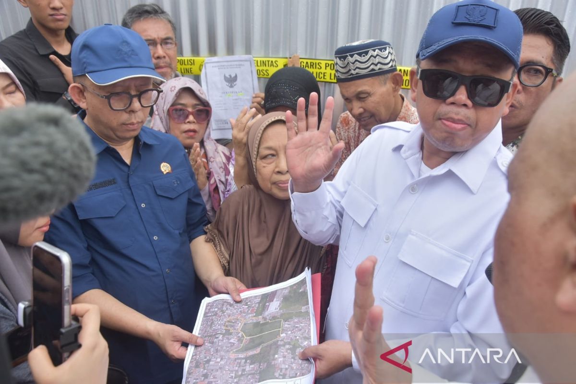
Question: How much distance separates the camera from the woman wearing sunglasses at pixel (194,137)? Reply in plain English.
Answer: The woman wearing sunglasses at pixel (194,137) sits about 1.67 meters away.

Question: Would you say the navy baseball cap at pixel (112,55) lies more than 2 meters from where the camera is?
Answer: no

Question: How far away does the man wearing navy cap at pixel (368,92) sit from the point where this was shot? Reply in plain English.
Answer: Depth: 1.53 meters.

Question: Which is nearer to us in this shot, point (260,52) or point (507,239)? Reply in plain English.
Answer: Point (507,239) is nearer.

